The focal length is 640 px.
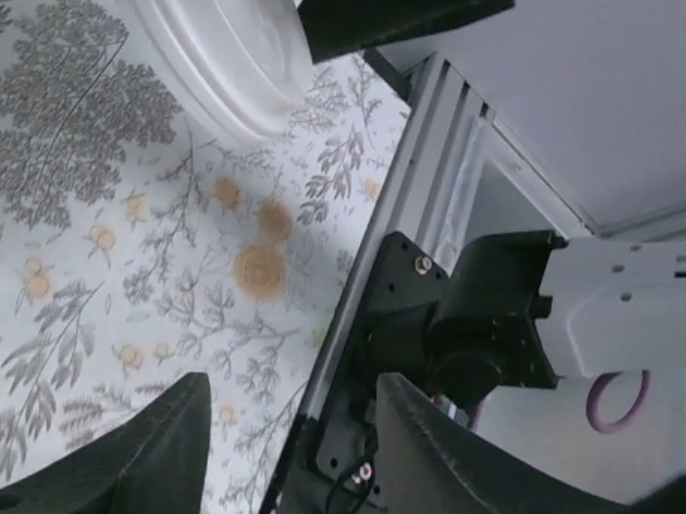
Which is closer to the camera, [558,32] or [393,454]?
[393,454]

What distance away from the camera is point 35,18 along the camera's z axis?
0.369 meters

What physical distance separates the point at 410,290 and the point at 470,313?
0.482ft

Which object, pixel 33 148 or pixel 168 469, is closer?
pixel 168 469

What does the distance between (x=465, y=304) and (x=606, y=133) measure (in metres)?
0.380

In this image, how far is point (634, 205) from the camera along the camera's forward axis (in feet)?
2.317

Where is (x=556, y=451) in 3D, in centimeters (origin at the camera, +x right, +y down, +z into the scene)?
(19.1, 17.6, 57.7)

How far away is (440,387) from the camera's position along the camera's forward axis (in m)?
0.376

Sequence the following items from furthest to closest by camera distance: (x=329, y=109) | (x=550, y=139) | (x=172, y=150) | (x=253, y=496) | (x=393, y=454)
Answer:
(x=550, y=139)
(x=329, y=109)
(x=172, y=150)
(x=253, y=496)
(x=393, y=454)

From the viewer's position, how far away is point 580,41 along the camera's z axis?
1.927 feet

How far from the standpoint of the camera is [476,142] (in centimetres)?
62.8

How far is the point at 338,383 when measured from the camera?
43.0cm

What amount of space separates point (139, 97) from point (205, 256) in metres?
0.107

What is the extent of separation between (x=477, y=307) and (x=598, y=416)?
355 mm

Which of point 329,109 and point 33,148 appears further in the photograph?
point 329,109

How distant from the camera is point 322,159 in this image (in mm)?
489

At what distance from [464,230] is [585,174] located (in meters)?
0.201

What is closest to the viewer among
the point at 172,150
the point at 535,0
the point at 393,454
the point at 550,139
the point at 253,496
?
the point at 393,454

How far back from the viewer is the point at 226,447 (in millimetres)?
370

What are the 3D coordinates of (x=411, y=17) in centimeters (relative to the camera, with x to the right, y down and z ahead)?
(2.3, -8.3, 23.0)

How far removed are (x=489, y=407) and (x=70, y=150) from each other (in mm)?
373

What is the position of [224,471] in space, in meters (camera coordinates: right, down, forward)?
(-0.069, 0.125, 0.365)

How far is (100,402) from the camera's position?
32.9 centimetres
